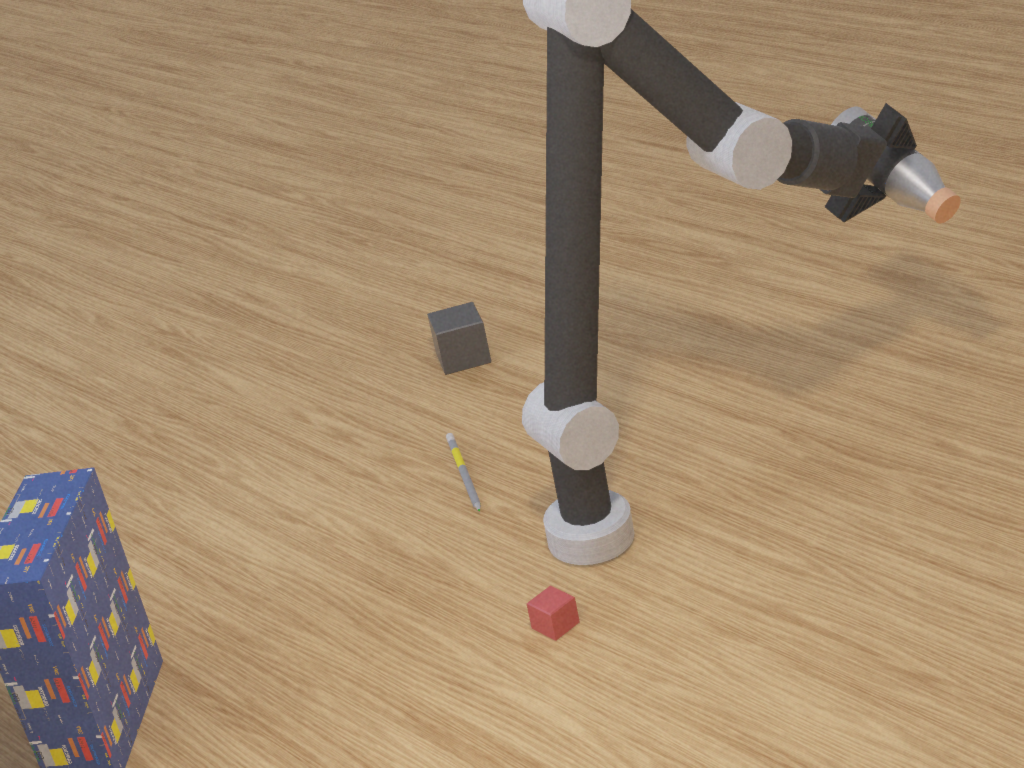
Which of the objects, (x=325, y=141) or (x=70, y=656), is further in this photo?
(x=325, y=141)

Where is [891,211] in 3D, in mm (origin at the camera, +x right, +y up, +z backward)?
(450, 204, -2030)

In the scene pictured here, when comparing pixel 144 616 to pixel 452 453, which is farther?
pixel 452 453

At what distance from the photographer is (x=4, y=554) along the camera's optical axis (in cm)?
132.7

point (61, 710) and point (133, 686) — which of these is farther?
point (133, 686)

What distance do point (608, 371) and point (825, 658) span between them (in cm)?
52.7

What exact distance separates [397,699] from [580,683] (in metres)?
0.154

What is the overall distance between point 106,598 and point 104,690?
76mm

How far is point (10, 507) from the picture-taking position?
138.6 centimetres

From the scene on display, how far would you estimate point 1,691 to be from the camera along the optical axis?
1.528m

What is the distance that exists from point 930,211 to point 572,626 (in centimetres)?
49.1

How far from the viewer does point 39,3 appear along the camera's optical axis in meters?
3.481

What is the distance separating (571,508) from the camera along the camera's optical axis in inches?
59.99

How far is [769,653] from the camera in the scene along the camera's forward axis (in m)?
1.393

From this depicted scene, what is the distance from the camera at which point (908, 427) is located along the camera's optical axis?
1.636 m

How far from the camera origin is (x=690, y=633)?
4.697 feet

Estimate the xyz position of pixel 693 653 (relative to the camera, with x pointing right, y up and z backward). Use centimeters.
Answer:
(14.9, -22.2, -140.9)
